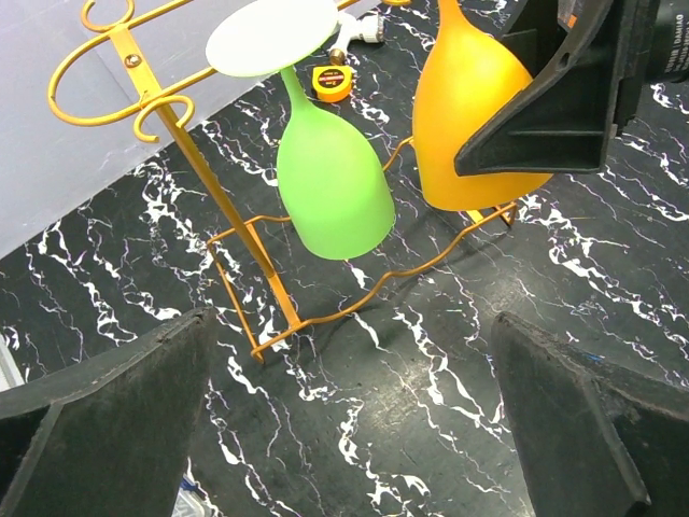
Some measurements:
In this photo, of pixel <430, 59> and pixel <76, 485>, the more distant one is pixel <430, 59>.
Of pixel <669, 168> and pixel <11, 394>, the one nearer the lens is pixel <11, 394>.
Weighing pixel <266, 38> against pixel <383, 289> for camera distance, the nearer is pixel <266, 38>.
The distance between the camera and pixel <652, 333> comes out to 19.0 in.
As the crow flies, pixel <76, 485> to pixel <266, 38> is 9.1 in.
